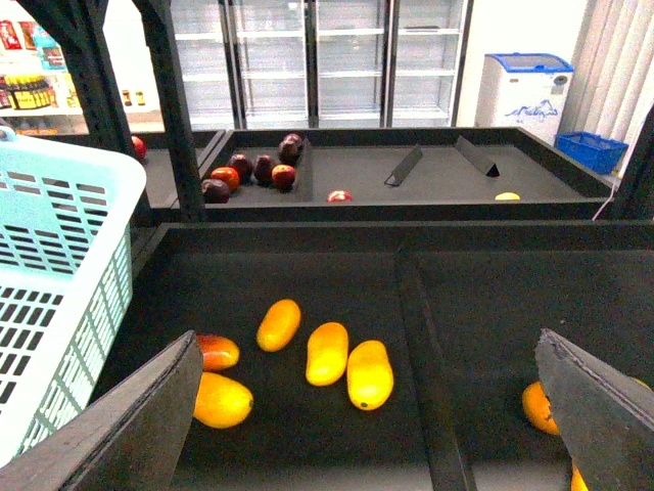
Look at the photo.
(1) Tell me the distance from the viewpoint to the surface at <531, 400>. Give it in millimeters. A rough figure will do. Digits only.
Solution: 545
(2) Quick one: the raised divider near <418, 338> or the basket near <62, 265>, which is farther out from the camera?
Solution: raised divider
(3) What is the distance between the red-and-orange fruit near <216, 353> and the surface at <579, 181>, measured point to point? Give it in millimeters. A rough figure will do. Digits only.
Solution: 1130
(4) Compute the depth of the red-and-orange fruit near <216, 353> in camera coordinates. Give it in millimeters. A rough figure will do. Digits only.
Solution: 609
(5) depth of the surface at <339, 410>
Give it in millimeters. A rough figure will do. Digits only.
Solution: 571
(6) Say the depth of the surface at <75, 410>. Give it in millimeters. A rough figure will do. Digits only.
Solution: 353
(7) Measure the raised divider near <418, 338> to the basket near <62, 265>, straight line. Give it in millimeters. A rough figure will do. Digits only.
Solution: 507
